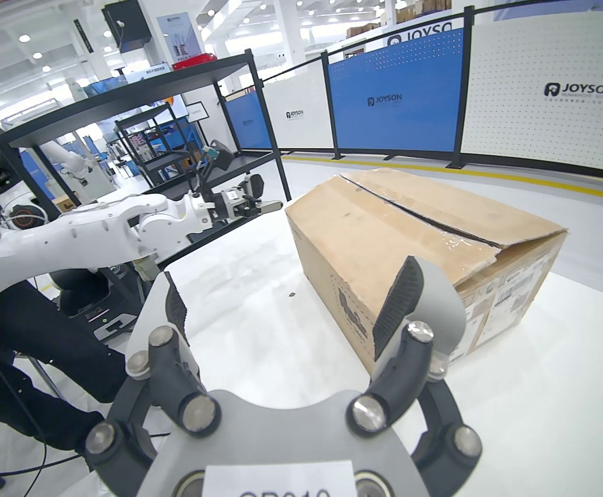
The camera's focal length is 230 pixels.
How much further away from here is the surface at column 371, row 78 than the surface at column 29, row 338? Use m. A rough figure will do.
about 1.5 meters
Taking depth into account, what's the distance between the surface at column 323, row 101 and the surface at column 29, row 338? Use m. A rough figure will do.
about 3.1 meters
How far back from the lens is the surface at column 194, row 300? Use m. A rough figure will do.
about 0.5 meters
Between the surface at column 271, row 180 and the surface at column 460, row 114, which is nearer the lens?
the surface at column 460, row 114
